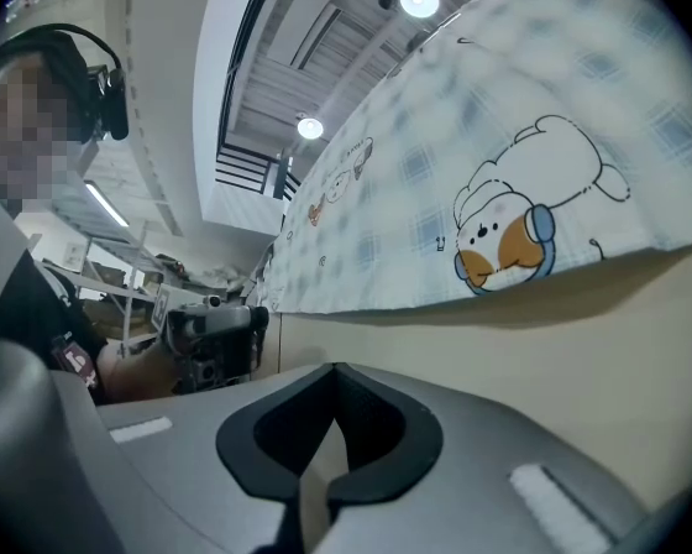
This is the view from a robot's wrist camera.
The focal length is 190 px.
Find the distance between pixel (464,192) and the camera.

about 114 millimeters

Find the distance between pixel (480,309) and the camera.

about 119 millimeters

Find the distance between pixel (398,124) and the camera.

about 186 millimeters

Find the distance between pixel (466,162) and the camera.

about 112 millimeters

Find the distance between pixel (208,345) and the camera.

about 199 millimeters

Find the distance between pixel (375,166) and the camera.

about 220 millimeters

